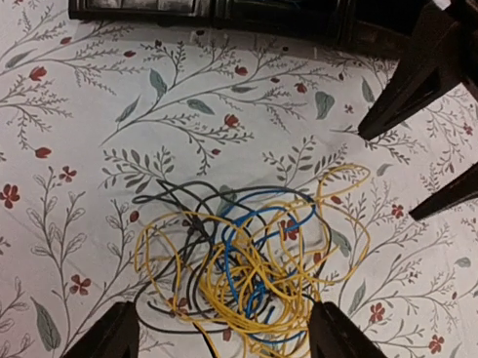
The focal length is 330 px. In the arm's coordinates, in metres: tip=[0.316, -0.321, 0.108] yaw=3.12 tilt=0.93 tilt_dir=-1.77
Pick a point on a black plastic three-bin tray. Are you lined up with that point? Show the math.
Black plastic three-bin tray: at (364, 8)
Going straight down, the gripper lands at: (184, 311)
Offset right in the image ≈ 0.206 m
Offset up in the image ≈ 0.332 m
Image right, in the arm's axes = (cos(yaw), sin(yaw)) = (cos(3.12), sin(3.12)) = (-1.000, 0.022)
Image up, in the arm's axes = (-sin(yaw), cos(yaw)) = (-0.022, -1.000)
Move = offset right * image right + offset up * image up = 0.206 * (-1.000, 0.022) + 0.332 * (-0.022, -1.000) = (-0.213, -0.327) m
New position = tip + move = (0.316, -0.321) + (-0.213, -0.327) = (0.103, -0.648) m
Length of the move = sqrt((-0.213)^2 + (-0.327)^2) = 0.390 m
Lined up (within 0.02 m)? 0.390 >= 0.02, so no
